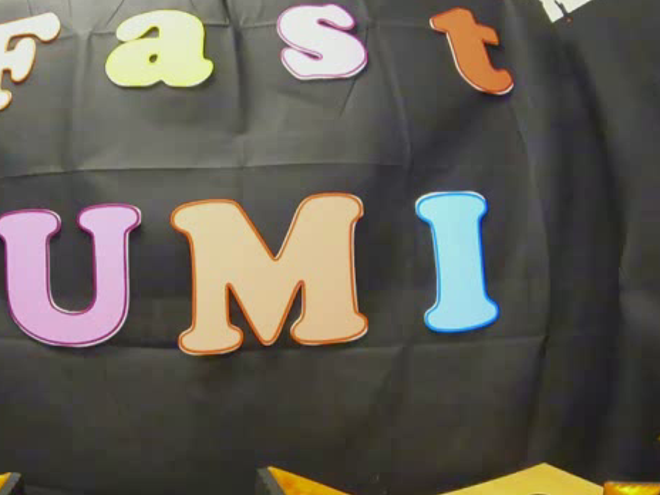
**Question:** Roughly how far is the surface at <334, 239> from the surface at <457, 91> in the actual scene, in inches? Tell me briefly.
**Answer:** It comes to 18.6in.

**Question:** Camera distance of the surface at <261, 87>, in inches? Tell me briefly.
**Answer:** That's 33.0in.

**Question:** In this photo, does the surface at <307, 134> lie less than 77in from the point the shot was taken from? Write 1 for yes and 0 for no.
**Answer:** 1

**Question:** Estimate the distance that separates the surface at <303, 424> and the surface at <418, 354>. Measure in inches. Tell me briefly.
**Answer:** Best guess: 9.7in.

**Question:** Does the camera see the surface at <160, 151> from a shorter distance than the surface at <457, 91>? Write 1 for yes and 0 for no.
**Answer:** 1

